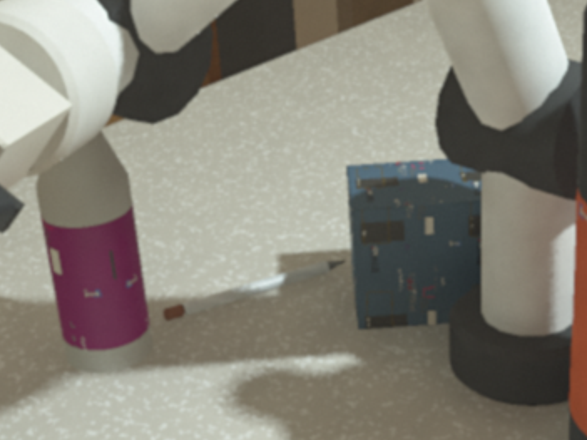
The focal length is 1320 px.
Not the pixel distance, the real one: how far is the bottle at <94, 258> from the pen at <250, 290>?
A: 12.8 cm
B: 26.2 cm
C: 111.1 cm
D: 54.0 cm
A

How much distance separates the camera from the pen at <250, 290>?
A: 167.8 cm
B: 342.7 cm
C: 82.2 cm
C

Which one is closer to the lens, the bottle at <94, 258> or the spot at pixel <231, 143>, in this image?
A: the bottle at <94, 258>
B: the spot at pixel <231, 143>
A

